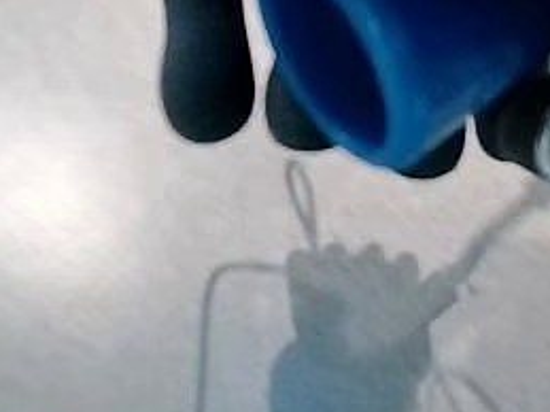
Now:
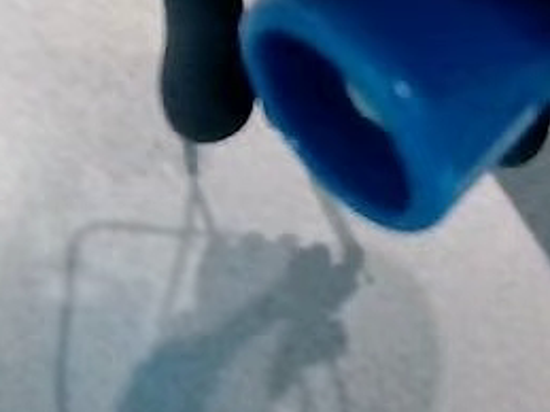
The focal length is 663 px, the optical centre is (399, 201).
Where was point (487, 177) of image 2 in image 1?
out of view
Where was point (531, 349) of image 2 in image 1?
out of view
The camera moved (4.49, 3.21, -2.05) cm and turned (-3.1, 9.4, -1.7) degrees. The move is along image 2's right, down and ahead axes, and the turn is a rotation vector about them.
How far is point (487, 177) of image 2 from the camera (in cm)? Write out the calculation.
Match in image 1: out of view, so can't triangulate
Estimated depth ≈ 48.6 cm
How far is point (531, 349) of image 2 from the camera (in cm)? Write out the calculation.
Match in image 1: out of view, so can't triangulate
Estimated depth ≈ 47.3 cm
